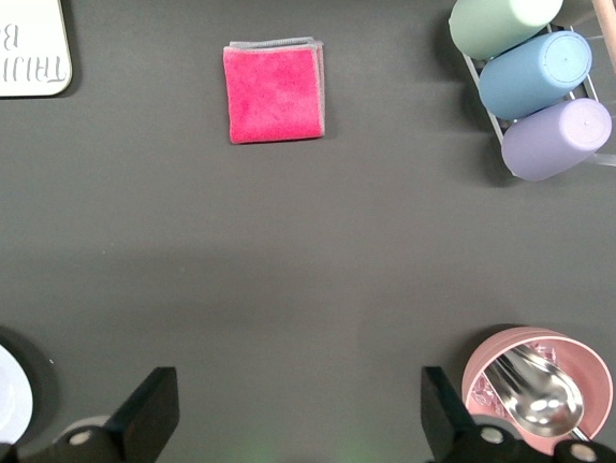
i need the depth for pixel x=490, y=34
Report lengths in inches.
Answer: Pixel x=490, y=34 sits about 17 inches away.
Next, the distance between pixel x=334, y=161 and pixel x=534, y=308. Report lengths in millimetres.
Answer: Roughly 365 millimetres in a straight line.
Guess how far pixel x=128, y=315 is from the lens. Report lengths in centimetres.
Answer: It's 62 centimetres away.
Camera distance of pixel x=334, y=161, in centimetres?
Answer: About 56 centimetres from the camera.
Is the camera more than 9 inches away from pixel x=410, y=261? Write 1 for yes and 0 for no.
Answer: 1
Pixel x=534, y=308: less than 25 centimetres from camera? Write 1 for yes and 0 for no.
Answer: 0
